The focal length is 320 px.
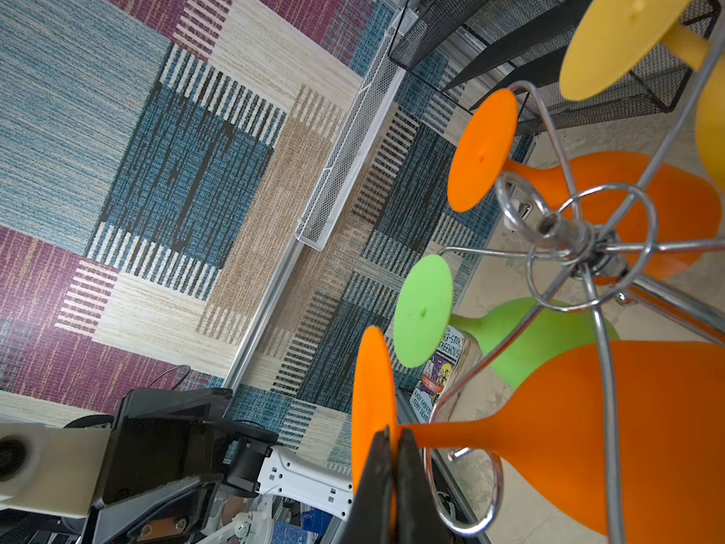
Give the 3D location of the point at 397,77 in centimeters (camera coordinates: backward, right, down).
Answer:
(-59.3, 6.8, -34.4)

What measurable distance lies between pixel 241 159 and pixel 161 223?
0.189 meters

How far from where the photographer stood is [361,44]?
655mm

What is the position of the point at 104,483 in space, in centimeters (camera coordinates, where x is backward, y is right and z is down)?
(-23.3, -17.1, 13.3)

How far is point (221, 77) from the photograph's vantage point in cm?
61.6

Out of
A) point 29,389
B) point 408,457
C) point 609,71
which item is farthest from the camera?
point 29,389

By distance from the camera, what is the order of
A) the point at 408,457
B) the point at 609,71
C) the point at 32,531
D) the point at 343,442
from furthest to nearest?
the point at 343,442
the point at 32,531
the point at 609,71
the point at 408,457

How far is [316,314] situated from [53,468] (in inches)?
21.44

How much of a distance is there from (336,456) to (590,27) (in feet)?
2.993

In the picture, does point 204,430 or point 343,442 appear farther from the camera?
point 343,442

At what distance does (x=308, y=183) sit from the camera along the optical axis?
0.689 metres

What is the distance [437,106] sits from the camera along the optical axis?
71.2 centimetres

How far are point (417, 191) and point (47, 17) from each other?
2.258ft

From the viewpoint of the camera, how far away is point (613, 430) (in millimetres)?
100

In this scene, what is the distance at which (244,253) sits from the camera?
69.1 cm

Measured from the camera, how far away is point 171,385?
2.341 ft

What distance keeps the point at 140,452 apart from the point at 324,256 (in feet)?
1.676

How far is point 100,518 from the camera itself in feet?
0.714

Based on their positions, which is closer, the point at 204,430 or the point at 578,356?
the point at 578,356

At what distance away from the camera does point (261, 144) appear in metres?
0.654

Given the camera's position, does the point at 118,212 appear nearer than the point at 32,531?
No

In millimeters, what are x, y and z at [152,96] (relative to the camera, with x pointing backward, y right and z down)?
(-602, -369, -292)

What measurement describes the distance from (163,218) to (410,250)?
0.514 meters
